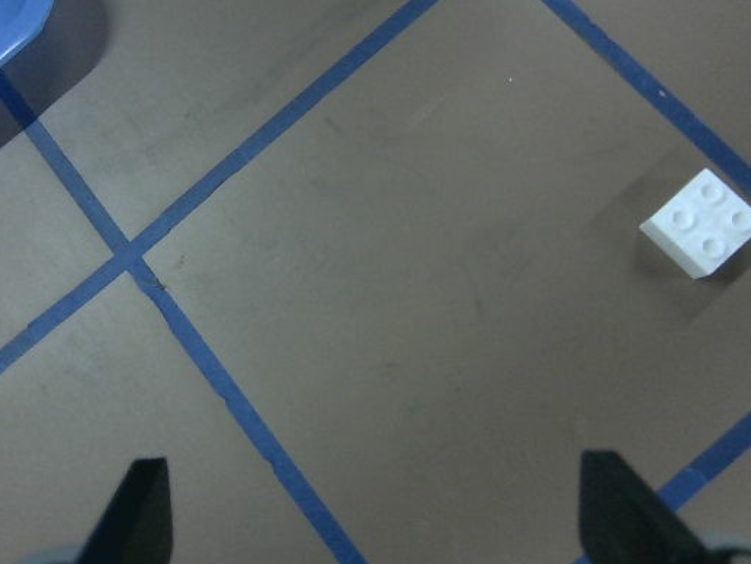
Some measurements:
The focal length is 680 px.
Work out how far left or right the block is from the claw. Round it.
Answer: 14 centimeters right.
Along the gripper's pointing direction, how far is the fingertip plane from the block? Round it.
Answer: Approx. 12 centimeters.
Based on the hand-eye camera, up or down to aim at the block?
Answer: Up.
